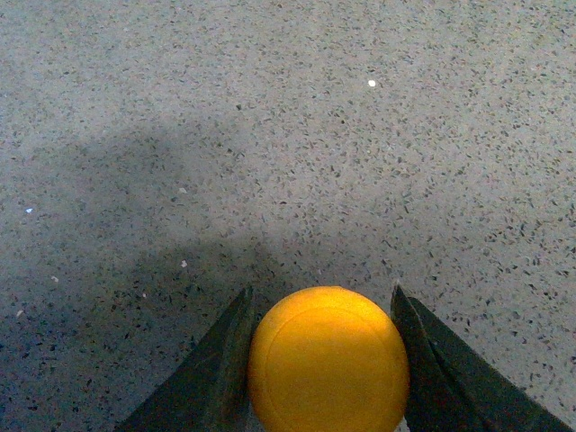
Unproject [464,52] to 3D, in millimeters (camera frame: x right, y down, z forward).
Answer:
(104, -99, 210)

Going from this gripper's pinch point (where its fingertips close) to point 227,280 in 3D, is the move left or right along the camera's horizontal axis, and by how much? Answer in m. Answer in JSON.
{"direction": "left", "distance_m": 0.035}

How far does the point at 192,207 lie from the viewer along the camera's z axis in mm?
174

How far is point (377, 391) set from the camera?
7.7 cm

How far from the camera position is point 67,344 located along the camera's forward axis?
0.489ft

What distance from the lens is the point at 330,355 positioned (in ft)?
0.262

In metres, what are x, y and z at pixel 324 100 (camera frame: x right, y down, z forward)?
(0.020, -0.067, 0.199)

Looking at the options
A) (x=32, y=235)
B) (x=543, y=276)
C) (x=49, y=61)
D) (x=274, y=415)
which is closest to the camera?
(x=274, y=415)

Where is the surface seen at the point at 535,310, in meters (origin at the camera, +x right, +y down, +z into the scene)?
(0.100, 0.036, 0.144)

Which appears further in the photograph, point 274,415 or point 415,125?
point 415,125

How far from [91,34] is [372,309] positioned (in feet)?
0.837

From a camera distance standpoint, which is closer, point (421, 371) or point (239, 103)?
point (421, 371)

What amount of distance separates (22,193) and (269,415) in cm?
17.9

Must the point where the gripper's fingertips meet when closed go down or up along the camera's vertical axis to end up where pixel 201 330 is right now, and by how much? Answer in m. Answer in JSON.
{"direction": "down", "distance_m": 0.024}

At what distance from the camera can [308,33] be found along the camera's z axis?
0.223 m

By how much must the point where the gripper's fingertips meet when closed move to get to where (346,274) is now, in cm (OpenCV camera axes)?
(1.6, 0.1, 5.3)

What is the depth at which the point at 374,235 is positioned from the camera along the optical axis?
162 mm

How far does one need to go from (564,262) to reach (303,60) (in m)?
0.169

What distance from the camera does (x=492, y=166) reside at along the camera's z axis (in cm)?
17.5

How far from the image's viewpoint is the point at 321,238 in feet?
0.533

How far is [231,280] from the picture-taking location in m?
0.157

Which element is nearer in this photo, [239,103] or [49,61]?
[239,103]

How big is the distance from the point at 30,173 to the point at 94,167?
0.035 meters

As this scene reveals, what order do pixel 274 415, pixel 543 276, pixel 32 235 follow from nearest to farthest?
pixel 274 415
pixel 543 276
pixel 32 235

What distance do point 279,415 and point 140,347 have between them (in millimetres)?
92

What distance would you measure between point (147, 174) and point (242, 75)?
0.266ft

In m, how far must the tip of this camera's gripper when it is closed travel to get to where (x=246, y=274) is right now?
0.062
